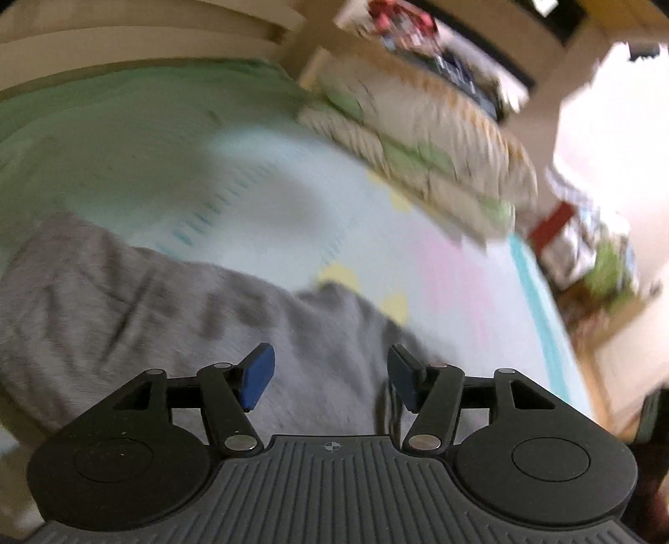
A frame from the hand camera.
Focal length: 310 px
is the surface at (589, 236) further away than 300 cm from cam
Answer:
No
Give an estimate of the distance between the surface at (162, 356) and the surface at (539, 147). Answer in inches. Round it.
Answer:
51 in
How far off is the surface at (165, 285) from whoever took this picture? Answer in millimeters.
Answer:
226 mm
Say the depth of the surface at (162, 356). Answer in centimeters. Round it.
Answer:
19 cm
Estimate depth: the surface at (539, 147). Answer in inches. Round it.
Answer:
36 in
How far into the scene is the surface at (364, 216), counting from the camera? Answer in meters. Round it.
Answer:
0.51 m
